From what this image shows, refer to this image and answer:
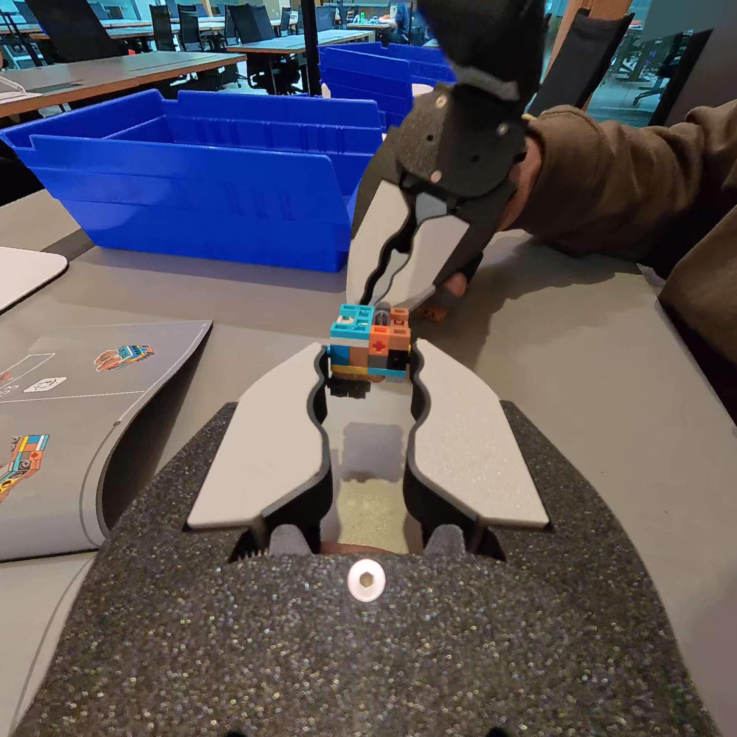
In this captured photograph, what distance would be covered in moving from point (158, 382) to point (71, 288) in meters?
0.199

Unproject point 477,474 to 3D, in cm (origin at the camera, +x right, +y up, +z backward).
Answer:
(2.5, -2.4, -7.1)

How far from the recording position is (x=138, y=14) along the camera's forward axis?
15.550ft

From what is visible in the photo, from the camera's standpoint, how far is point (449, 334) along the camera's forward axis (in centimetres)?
25.3

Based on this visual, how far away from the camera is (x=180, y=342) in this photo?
0.233 m

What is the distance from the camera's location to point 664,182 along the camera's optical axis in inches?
10.16

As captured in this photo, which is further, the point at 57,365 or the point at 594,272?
the point at 594,272

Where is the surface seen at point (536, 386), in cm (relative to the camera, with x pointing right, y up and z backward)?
(11.8, -1.2, -21.9)

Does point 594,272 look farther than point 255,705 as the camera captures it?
Yes

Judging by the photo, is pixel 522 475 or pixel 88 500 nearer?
pixel 522 475

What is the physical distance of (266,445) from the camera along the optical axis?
0.259ft

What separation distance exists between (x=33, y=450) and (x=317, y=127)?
1.355 ft

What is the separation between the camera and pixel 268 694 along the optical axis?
0.128 feet

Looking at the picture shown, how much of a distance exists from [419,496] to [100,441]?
0.158m

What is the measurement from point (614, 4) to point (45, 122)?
67.60 inches

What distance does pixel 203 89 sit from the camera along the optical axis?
7.113ft

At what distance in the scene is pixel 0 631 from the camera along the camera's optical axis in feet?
0.378
